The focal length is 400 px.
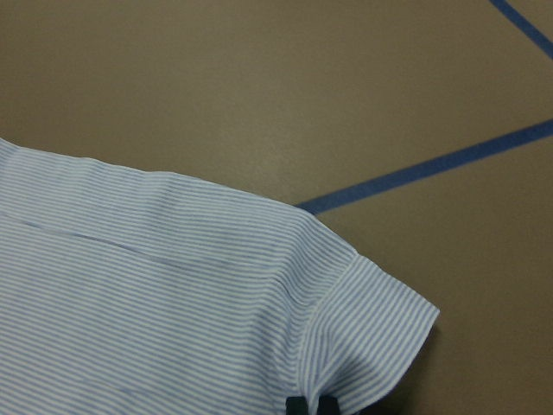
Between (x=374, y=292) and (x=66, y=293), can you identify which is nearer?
(x=374, y=292)

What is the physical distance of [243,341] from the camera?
188mm

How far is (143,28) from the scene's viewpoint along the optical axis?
1.093ft

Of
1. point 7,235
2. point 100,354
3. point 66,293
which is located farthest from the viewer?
point 7,235

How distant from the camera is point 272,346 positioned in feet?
0.608

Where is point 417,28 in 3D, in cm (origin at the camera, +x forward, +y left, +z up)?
(28.8, -10.1, 12.8)

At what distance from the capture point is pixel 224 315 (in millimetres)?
198

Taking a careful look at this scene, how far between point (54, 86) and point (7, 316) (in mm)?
182

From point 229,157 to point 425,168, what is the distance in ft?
0.383

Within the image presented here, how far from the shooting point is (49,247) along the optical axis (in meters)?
0.233

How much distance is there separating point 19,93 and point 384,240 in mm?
295

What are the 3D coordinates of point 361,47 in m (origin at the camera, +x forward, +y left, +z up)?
(0.286, -0.060, 0.113)

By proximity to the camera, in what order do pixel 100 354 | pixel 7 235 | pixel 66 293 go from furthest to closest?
1. pixel 7 235
2. pixel 66 293
3. pixel 100 354

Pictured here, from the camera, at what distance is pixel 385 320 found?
0.578ft

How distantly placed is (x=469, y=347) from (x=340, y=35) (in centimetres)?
22.6

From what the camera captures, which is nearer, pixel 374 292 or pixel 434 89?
pixel 374 292

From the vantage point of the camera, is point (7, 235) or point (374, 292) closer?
point (374, 292)

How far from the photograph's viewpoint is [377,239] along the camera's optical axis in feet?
0.684

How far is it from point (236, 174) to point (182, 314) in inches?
3.45

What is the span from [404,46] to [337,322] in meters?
0.204

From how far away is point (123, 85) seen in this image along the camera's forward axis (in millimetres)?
299

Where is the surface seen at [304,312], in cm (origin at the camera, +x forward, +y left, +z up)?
(19.0, -1.3, -5.1)

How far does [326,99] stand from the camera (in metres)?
0.265
